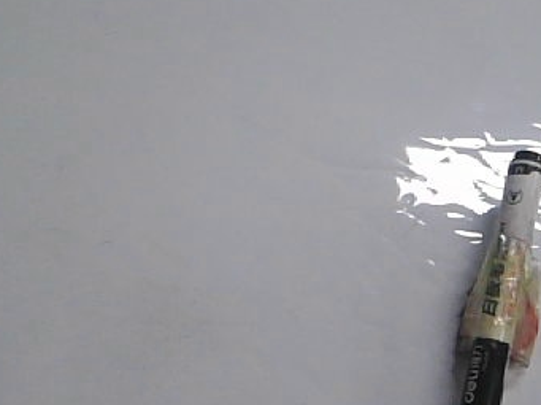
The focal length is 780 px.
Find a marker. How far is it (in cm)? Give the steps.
Location: (498, 316)
Opposite edges: (462, 310), (540, 326)
Apparent size = √((540 - 462)² + (326 - 310)²) = 80 px
Real size ≈ 3.2 cm
Depth = focal length · real size / apparent size = 780 · 3.2 / 80 = 31.2 cm
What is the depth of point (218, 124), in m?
0.34
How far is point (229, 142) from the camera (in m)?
0.34
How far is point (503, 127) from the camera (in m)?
0.36
